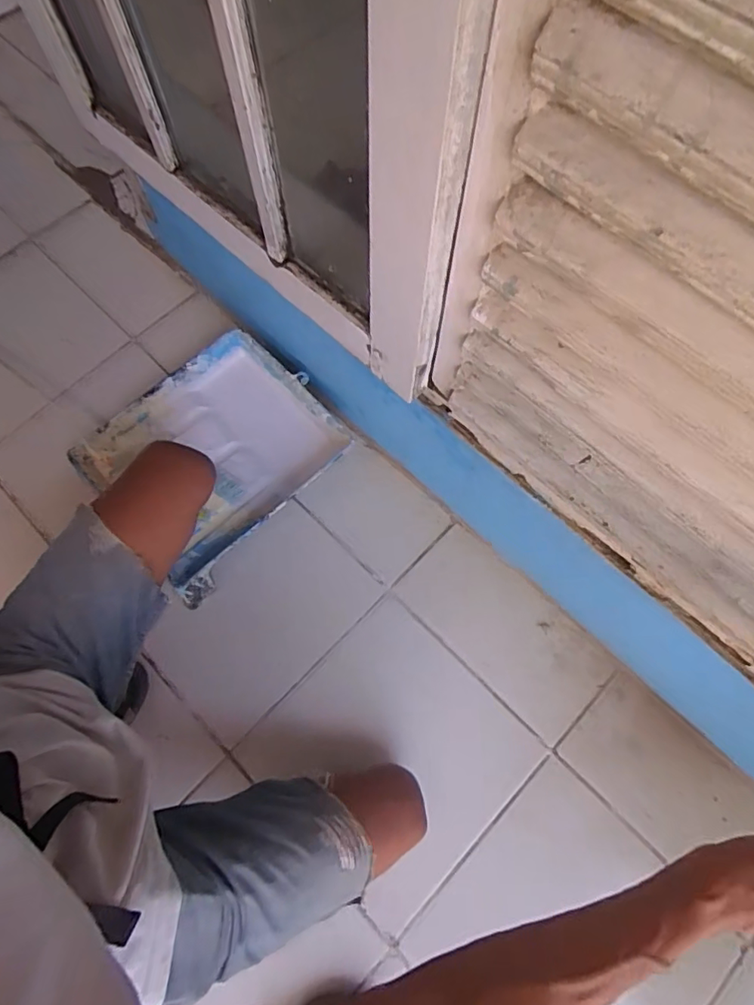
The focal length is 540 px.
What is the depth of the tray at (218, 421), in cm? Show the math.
Edges: (169, 582), (349, 435)
Actual span ≈ 37.3 cm
Span in pixels = √((349 - 169)² + (582 - 435)²) = 232 px
Distance = focal length × actual span / span in pixels = 540 × 37.3 / 232 = 86.8 cm
